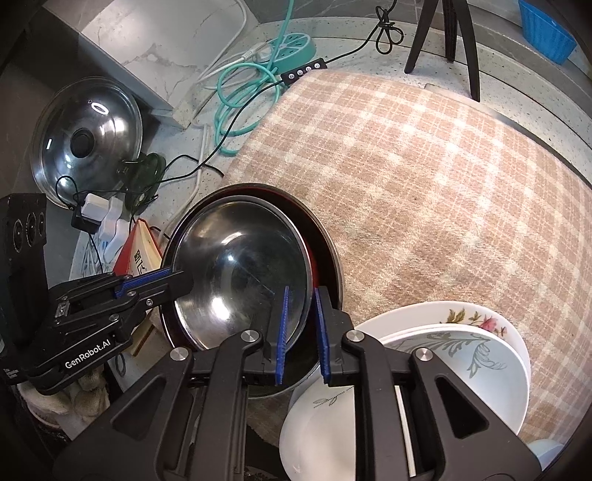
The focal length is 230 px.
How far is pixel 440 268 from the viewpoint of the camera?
0.152 metres

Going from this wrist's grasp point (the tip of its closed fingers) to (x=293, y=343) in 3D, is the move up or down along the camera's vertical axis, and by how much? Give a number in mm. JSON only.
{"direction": "down", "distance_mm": 22}

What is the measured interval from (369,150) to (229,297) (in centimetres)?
17.9

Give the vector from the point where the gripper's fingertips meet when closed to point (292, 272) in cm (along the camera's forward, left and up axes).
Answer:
(0.8, 0.4, 1.3)

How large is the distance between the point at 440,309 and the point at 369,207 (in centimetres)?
10.2

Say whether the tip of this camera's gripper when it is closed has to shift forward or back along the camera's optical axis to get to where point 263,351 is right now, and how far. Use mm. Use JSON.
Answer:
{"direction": "back", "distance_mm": 56}

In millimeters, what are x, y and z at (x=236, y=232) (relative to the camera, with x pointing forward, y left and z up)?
(158, 43, 1)

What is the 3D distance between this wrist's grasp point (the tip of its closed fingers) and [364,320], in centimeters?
6.8

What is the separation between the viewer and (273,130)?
0.801ft

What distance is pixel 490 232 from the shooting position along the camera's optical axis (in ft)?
0.459

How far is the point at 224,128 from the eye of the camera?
0.333 metres

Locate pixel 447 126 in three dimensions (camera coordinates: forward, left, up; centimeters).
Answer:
(17.6, -15.2, 10.9)

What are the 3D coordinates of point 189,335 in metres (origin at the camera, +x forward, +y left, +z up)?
(0.143, 0.079, -0.075)

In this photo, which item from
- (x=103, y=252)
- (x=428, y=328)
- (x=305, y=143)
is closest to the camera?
(x=428, y=328)

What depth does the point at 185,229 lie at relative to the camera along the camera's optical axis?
158mm

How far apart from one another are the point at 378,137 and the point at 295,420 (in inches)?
9.74

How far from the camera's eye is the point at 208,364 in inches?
2.59

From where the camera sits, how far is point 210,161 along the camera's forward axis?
0.323m

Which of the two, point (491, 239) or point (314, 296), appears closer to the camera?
point (314, 296)

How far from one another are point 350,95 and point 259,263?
0.213m

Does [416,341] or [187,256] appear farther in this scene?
[187,256]

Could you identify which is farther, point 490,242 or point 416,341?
point 490,242

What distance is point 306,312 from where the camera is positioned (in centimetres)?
11.4

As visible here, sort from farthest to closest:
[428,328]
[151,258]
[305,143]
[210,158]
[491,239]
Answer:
[210,158]
[151,258]
[305,143]
[491,239]
[428,328]

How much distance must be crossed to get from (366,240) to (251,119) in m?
0.261

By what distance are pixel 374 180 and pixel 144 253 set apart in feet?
1.012

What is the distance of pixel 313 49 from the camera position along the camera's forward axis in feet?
1.018
